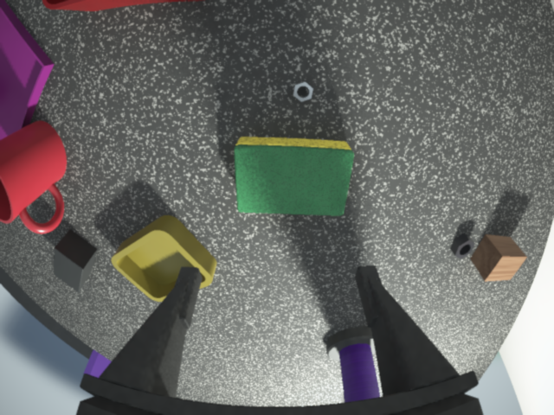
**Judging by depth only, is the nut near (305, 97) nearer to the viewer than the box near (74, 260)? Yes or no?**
Yes.

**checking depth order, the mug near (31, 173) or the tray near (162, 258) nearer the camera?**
The mug.

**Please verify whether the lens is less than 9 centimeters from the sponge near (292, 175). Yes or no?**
No.

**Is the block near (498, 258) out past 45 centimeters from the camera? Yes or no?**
No.

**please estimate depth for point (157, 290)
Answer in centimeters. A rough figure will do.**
Roughly 29 centimeters.

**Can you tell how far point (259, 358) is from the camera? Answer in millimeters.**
Roughly 406 millimeters.

